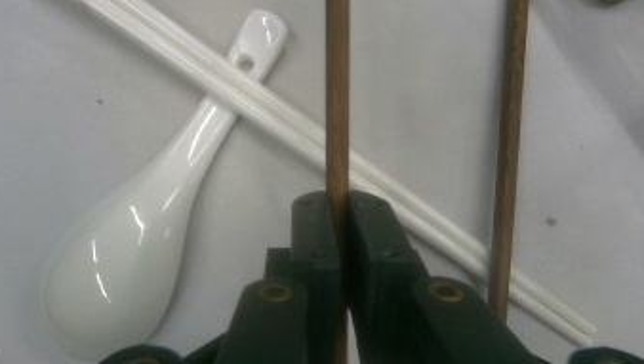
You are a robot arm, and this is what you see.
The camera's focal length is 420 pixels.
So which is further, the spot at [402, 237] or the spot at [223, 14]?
spot at [223, 14]

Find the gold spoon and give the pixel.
no gold spoon visible

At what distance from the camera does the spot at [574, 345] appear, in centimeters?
15.0

